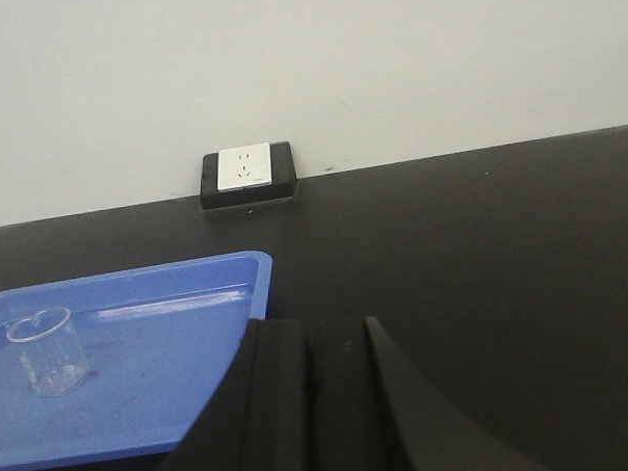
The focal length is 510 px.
Operator: What is the distance between the camera and the blue tray at (175, 352)?
Robot: approximately 18.2 inches
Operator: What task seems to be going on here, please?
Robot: Probably picking up or placing a clear cup.
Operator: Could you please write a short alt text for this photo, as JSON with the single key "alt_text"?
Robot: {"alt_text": "A clear cup in a blue tray on a dark surface, with a black and white power outlet box against a pale wall behind it."}
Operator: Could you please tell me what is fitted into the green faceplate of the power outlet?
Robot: Socket holes, but the faceplate is white.
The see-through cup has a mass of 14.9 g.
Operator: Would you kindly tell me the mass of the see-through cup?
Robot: 14.9 g
